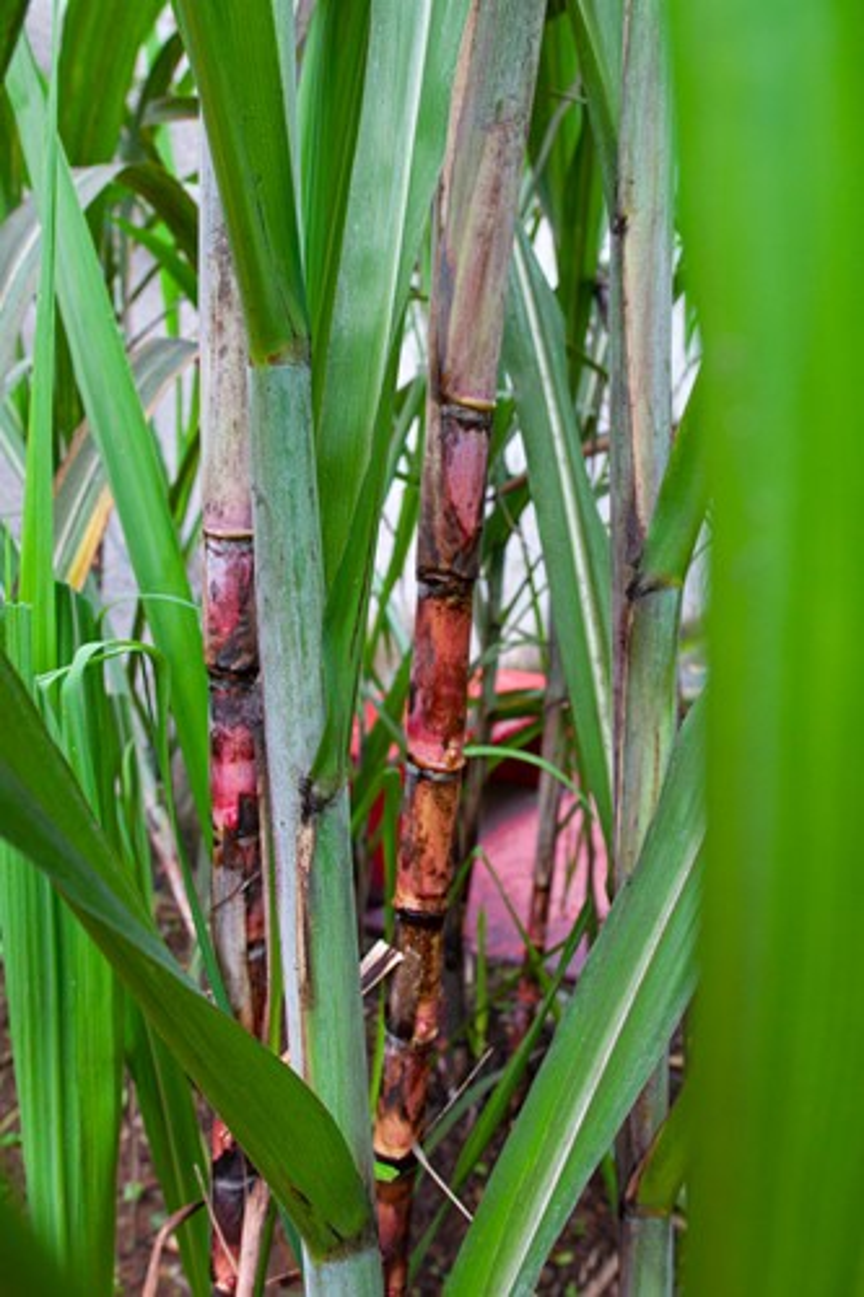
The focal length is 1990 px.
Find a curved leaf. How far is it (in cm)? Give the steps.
Pixel: (125, 439)
Endpoints: (24, 42), (203, 821)
Apparent span = √((203 - 24)² + (821 - 42)²) = 799 px
True span ≈ 51.2 cm
Depth = focal length · true span / apparent span = 1990 · 51.2 / 799 = 127.5 cm
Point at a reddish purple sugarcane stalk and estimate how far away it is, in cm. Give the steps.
Pixel: (546, 836)
Endpoints: (520, 1038), (551, 629)
Apparent span = √((551 - 520)² + (1038 - 629)²) = 410 px
True span ≈ 41.5 cm
Depth = focal length · true span / apparent span = 1990 · 41.5 / 410 = 201.4 cm
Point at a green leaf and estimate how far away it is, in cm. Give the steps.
Pixel: (566, 512)
Endpoints: (520, 237), (608, 839)
Apparent span = √((608 - 520)² + (839 - 237)²) = 608 px
True span ≈ 41.2 cm
Depth = focal length · true span / apparent span = 1990 · 41.2 / 608 = 134.8 cm
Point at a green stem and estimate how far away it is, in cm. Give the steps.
Pixel: (297, 792)
Endpoints: (273, 372), (351, 1290)
Apparent span = √((351 - 273)² + (1290 - 372)²) = 921 px
True span ≈ 47.1 cm
Depth = focal length · true span / apparent span = 1990 · 47.1 / 921 = 101.8 cm
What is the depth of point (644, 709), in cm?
116.5
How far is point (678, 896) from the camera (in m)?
1.037
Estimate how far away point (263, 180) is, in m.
0.901
